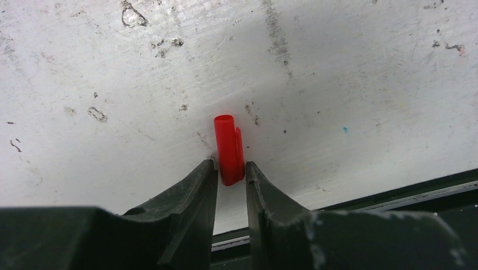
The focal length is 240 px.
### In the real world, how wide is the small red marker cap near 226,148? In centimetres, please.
about 1.4 centimetres

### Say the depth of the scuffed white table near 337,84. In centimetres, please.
about 12.9 centimetres

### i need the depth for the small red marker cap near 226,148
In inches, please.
about 5.4 inches

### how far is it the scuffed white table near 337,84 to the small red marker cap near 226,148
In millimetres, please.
about 69 millimetres

